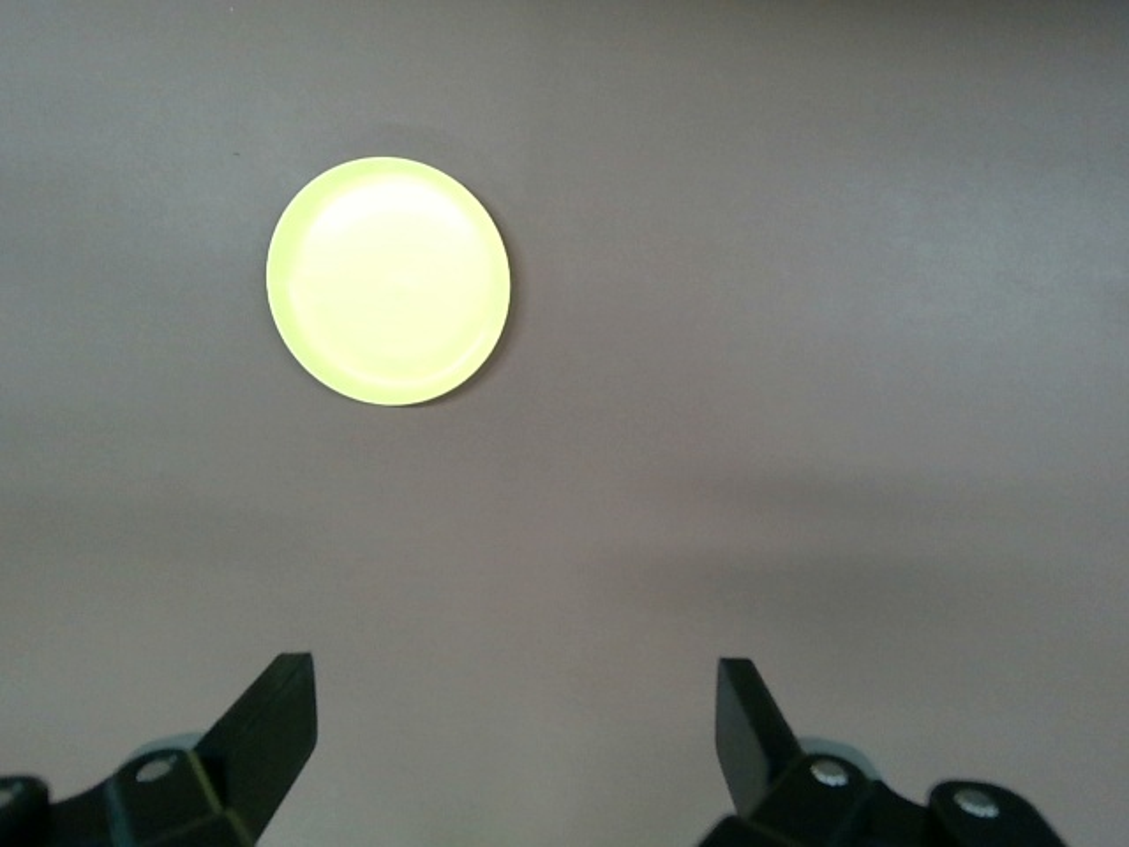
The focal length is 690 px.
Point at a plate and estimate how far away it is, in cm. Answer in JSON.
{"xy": [385, 260], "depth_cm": 52.2}
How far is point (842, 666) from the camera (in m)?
0.588
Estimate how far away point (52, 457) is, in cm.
55.0
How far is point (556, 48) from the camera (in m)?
0.504
